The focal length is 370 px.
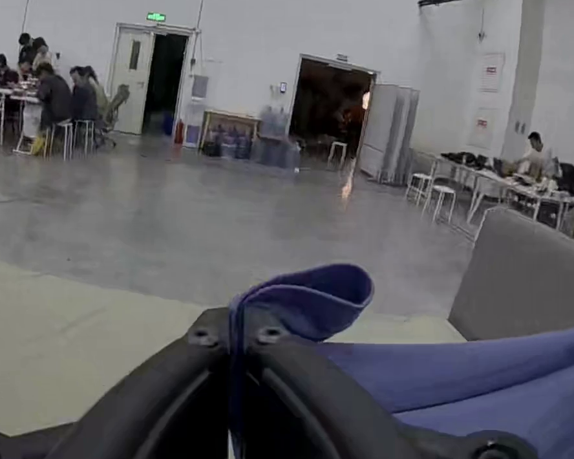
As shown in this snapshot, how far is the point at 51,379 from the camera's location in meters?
0.74

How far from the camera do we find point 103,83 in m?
5.74

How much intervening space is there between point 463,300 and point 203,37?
6.24 meters

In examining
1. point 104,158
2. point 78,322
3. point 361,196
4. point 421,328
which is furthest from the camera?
point 361,196

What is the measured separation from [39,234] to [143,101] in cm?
475.2

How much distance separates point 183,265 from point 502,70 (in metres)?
7.53

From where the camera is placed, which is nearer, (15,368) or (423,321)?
(15,368)

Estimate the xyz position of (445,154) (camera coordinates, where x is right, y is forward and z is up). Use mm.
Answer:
(2690, 5819, 1138)

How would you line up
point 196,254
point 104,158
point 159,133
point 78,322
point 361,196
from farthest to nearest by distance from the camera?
point 159,133 > point 361,196 > point 104,158 > point 196,254 > point 78,322

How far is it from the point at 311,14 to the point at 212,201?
4504 millimetres

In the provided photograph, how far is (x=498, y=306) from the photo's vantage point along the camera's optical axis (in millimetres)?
1187

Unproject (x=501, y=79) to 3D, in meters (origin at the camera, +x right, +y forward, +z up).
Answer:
(4.670, 6.592, 2.866)

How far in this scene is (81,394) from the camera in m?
0.74

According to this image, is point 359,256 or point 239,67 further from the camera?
point 239,67

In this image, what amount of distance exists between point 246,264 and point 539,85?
7.41 meters

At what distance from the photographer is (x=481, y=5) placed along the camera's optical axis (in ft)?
22.26

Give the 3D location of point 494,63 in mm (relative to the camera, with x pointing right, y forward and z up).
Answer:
(4675, 6710, 3293)

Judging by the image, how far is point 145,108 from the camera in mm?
6436

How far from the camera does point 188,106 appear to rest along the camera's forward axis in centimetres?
616.8

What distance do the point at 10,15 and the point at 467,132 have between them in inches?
395.33

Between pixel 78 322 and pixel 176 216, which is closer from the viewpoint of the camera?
pixel 78 322

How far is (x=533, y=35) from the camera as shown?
5.97 metres

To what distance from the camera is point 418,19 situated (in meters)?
6.63
